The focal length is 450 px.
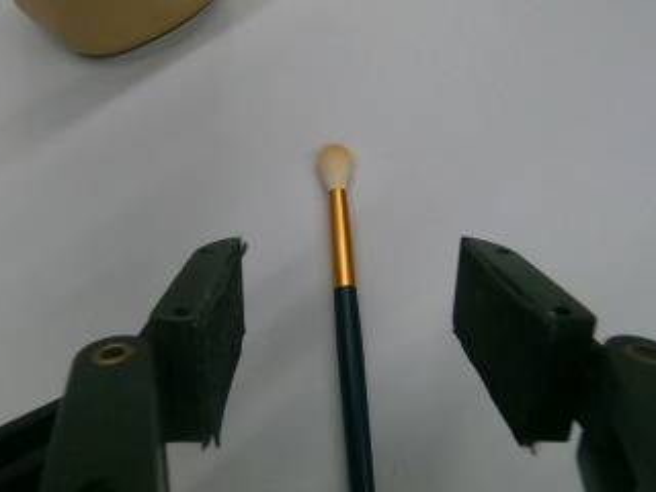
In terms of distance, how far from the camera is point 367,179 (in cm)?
16.5

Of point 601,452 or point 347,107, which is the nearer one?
point 601,452

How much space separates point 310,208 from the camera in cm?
16.0

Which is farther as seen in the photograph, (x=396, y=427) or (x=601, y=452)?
(x=396, y=427)

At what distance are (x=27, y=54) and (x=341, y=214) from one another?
149 millimetres

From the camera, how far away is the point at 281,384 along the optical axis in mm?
139

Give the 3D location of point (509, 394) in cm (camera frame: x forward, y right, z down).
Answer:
(8.2, 3.3, 2.7)

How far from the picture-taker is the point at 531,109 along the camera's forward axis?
0.585ft

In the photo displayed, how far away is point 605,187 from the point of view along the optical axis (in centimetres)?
16.8

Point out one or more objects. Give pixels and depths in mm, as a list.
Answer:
- thin make-up brush [341,236]: 153 mm

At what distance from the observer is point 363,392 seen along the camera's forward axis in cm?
13.7

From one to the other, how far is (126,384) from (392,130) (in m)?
0.140

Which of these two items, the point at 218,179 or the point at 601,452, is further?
the point at 218,179

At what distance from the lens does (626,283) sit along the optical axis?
6.11 inches

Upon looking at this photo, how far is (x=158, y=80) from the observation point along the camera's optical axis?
0.176 meters

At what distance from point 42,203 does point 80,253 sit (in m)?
0.026

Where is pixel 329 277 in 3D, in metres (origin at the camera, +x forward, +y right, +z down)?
(0.151, 0.000, 0.011)

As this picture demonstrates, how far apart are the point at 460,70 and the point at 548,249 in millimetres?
80
